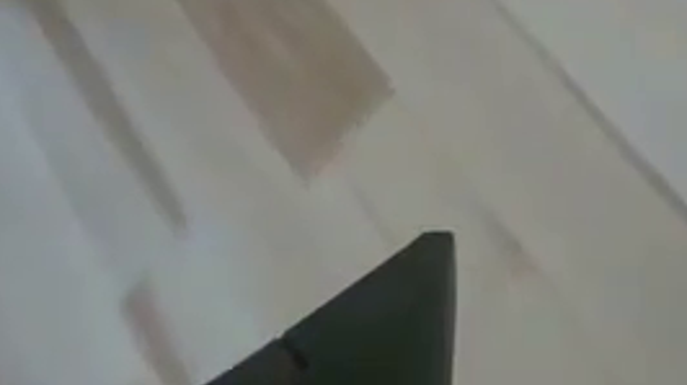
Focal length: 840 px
- Is the spot at 437,161 further away from the camera than the spot at 228,37? Answer yes or no.
- No
- Compute the depth of the spot at 68,29 in camera coordinates.
- About 370 mm
- Can you tell if the spot at 569,9 is closer to the camera than the spot at 293,264? Answer yes or no.
- Yes
- Is the spot at 430,135 less than 200 mm from the camera? Answer yes or no.
- No
- Estimate how far from the lens the spot at 435,208 is.
- About 256 mm
